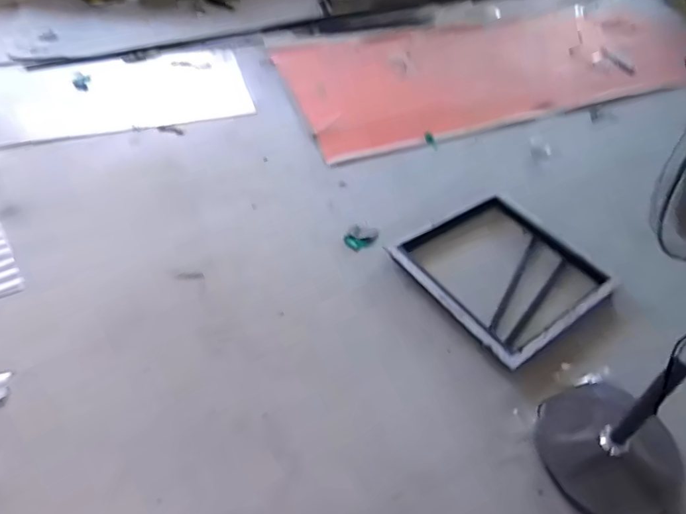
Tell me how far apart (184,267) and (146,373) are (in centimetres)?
52.4

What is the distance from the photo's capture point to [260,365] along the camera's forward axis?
1.702 m

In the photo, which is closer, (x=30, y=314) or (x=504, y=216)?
(x=30, y=314)

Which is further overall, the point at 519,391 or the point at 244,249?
the point at 244,249

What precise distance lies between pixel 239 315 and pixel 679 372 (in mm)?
1394

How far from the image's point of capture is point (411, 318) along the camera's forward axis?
5.670 feet

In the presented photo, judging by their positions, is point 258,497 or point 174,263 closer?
point 258,497

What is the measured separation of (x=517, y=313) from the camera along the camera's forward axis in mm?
2193

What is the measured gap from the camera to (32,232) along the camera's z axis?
2342 millimetres

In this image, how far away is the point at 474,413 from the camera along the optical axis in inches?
62.34

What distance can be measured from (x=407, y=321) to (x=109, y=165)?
5.757ft

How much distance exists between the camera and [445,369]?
64.80 inches

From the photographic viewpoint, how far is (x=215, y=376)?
167.2 centimetres

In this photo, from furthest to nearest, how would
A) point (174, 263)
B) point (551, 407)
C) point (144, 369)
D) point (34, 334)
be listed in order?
point (174, 263) → point (34, 334) → point (144, 369) → point (551, 407)

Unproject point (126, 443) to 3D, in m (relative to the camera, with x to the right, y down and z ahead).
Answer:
(-0.604, 0.536, 1.516)

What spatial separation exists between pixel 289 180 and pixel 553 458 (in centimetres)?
192.8

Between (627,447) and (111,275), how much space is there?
78.09 inches

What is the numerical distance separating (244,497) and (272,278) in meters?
0.732

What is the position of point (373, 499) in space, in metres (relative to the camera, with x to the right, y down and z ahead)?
(0.107, 0.779, 1.573)

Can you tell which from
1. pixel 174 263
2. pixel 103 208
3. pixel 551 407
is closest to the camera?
pixel 551 407

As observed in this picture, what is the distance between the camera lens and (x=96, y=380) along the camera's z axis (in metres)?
1.709

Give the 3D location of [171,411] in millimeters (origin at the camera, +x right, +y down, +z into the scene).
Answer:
(-509, 472, 1594)

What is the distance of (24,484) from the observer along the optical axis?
4.792 feet
